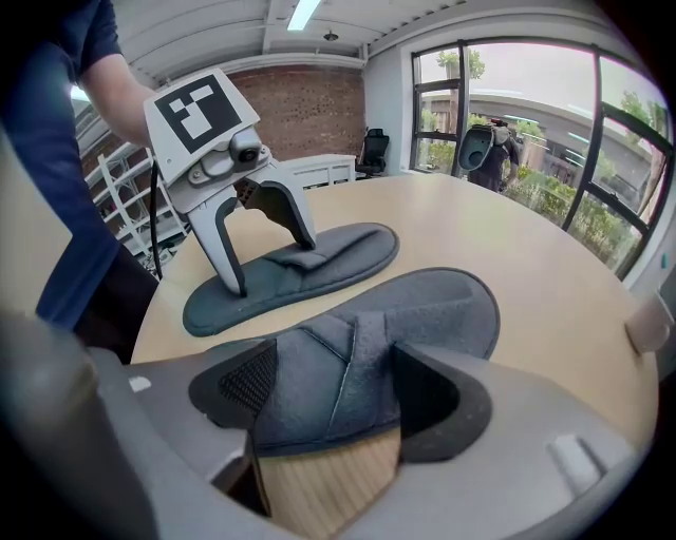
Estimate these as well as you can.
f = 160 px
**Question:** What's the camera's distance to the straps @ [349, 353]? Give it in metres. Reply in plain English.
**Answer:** Looking through the camera, the straps @ [349, 353] is about 0.090 metres away.

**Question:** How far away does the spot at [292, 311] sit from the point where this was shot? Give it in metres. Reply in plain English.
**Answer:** The distance between the lens and the spot at [292, 311] is 0.137 metres.

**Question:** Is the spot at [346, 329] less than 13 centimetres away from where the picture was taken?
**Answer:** Yep

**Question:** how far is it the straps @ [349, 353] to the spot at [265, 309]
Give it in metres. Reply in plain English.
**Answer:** As the crow flies, the straps @ [349, 353] to the spot at [265, 309] is 0.088 metres.

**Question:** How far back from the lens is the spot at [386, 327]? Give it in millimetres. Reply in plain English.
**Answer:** Along the camera's viewing axis, the spot at [386, 327] is 96 millimetres out.

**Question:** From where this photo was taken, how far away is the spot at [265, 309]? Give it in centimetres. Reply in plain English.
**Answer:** Along the camera's viewing axis, the spot at [265, 309] is 13.6 centimetres out.

